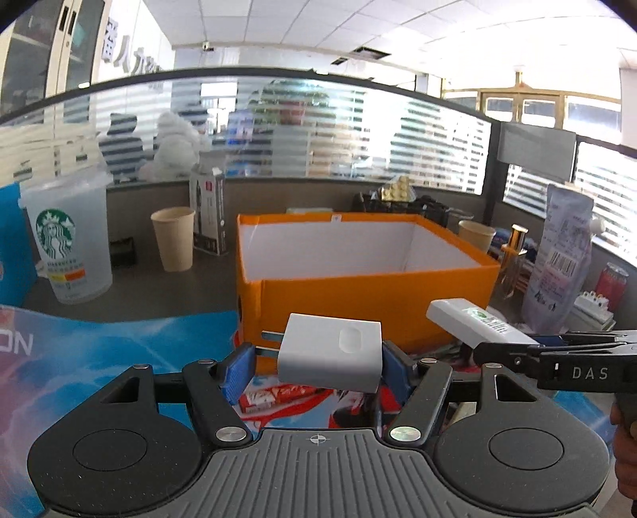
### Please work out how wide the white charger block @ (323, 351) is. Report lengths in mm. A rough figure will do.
48 mm

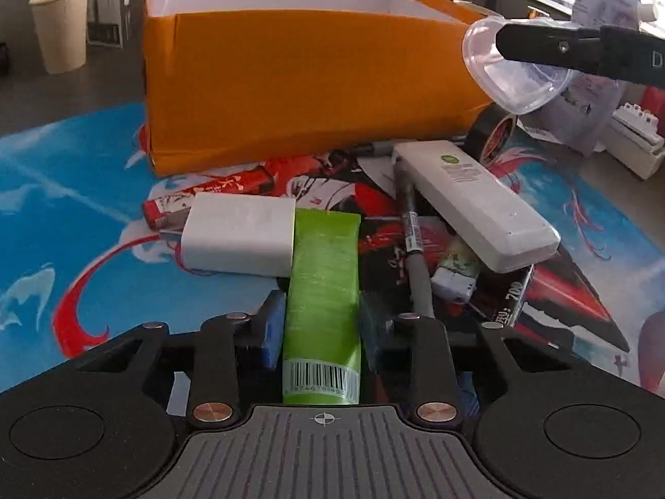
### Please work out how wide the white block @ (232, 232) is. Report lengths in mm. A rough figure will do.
53 mm

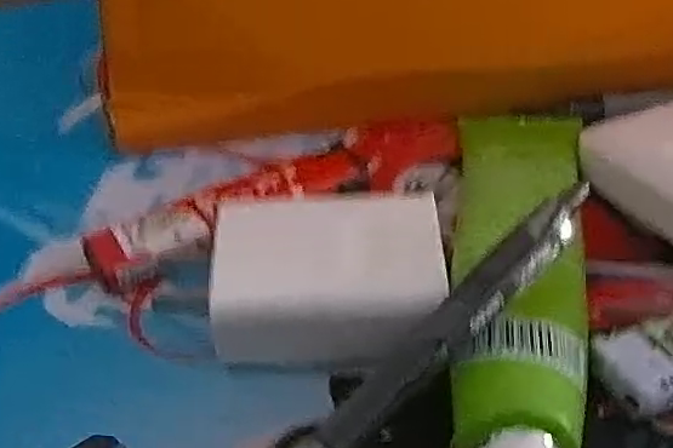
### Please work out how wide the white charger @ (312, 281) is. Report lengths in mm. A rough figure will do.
52 mm

